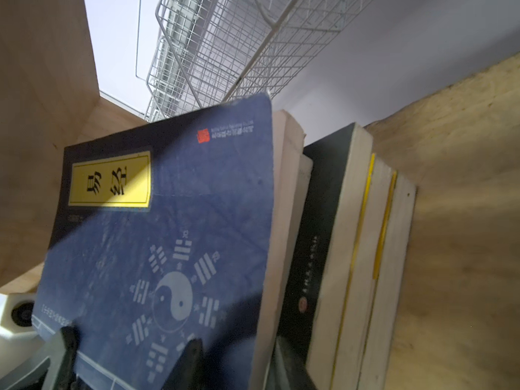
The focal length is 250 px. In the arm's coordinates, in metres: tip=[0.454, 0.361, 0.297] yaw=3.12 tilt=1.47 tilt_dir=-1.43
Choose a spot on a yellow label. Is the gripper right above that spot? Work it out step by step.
Yellow label: pixel (111, 183)
Where the gripper would land: (235, 352)
Error right in the picture ≈ -0.017 m
Error up in the picture ≈ 0.078 m
Picture right, in the arm's axes = (cos(yaw), sin(yaw)) = (cos(3.12), sin(3.12)) = (-1.000, 0.022)
Picture up, in the arm's axes = (-sin(yaw), cos(yaw)) = (-0.022, -1.000)
Move = error right × picture right + error up × picture up = -0.017 × (-1.000, 0.022) + 0.078 × (-0.022, -1.000) = (0.015, -0.078) m
Target = tip + move = (0.454, 0.361) + (0.015, -0.078) = (0.469, 0.283) m
Distance to move = √(0.015² + (-0.078)²) = 0.079 m
Lined up (within 0.02 m)? 0.079 ≥ 0.02, so no
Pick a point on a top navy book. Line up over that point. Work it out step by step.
Top navy book: pixel (153, 278)
Where the gripper would land: (235, 352)
Error right in the picture ≈ -0.012 m
Error up in the picture ≈ 0.027 m
Picture right, in the arm's axes = (cos(yaw), sin(yaw)) = (cos(3.12), sin(3.12)) = (-1.000, 0.022)
Picture up, in the arm's axes = (-sin(yaw), cos(yaw)) = (-0.022, -1.000)
Move = error right × picture right + error up × picture up = -0.012 × (-1.000, 0.022) + 0.027 × (-0.022, -1.000) = (0.011, -0.027) m
Target = tip + move = (0.454, 0.361) + (0.011, -0.027) = (0.465, 0.334) m
Distance to move = √(0.011² + (-0.027)²) = 0.029 m
Lined up before the move (within 0.02 m)? 0.029 ≥ 0.02, so no
